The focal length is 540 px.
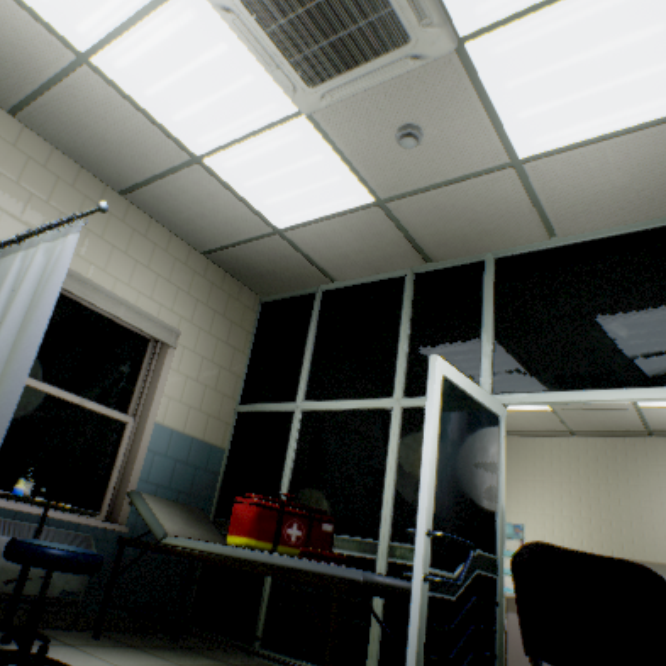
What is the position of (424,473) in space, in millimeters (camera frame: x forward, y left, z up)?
(3067, -489, -774)

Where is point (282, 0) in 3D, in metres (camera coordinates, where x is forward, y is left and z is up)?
(2.68, 0.27, 1.67)

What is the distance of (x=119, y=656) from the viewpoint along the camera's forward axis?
10.7 feet

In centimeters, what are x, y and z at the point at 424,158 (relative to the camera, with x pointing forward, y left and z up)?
(368, -60, 117)

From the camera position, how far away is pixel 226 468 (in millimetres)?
5183

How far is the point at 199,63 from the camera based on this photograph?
317 cm

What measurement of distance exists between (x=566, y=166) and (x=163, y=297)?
3352mm

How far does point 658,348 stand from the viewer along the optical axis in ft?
11.9

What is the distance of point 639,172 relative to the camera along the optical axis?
11.7 ft

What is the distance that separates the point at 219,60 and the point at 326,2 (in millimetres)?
788

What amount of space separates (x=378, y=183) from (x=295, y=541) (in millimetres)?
2556

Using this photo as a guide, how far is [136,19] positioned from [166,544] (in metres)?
3.28

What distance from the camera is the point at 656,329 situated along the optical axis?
3.68 metres

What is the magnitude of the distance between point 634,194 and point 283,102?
7.84ft

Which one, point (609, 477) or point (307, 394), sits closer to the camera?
point (307, 394)

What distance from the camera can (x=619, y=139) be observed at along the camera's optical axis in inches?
132

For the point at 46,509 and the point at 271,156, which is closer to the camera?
the point at 46,509

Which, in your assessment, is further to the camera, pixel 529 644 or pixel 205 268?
pixel 205 268

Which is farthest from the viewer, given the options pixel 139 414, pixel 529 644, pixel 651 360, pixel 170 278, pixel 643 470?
pixel 643 470

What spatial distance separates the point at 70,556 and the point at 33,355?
35.3 inches

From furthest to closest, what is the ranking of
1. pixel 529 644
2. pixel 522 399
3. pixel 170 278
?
pixel 170 278, pixel 522 399, pixel 529 644

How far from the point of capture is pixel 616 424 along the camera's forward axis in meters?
8.01

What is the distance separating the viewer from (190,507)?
444cm
